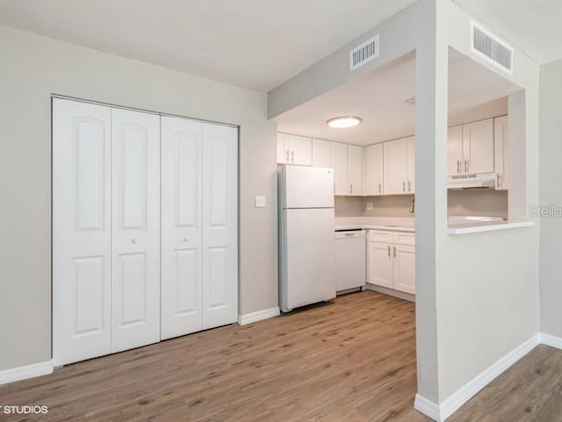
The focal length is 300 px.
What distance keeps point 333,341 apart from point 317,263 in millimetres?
1106

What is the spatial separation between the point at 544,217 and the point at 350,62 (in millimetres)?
2203

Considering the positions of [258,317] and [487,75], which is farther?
[258,317]

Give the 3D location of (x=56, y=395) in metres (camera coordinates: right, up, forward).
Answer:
(-1.47, -1.21, 1.98)

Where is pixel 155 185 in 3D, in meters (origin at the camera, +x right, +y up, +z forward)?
(-1.14, 0.23, 2.75)

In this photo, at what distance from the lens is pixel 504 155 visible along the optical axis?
3.38 meters

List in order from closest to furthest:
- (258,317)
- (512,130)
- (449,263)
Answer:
(449,263) → (512,130) → (258,317)

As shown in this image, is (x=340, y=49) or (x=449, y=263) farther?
(x=340, y=49)

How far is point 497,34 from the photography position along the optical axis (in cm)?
221

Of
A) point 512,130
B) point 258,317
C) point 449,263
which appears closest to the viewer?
point 449,263

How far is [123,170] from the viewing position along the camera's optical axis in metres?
2.60

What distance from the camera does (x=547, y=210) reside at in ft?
8.86

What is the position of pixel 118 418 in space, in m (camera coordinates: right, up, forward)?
(-0.95, -1.21, 1.76)

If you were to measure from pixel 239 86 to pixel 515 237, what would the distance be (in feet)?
9.45

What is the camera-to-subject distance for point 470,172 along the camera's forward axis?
3662mm

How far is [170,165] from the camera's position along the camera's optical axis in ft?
9.28

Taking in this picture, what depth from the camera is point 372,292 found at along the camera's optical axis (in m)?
4.40

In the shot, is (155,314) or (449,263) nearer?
(449,263)

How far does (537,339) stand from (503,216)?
152cm

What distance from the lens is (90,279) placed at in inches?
96.7

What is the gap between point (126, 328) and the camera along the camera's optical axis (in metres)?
2.62

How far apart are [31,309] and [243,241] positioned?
1.81m

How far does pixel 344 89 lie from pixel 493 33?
42.5 inches
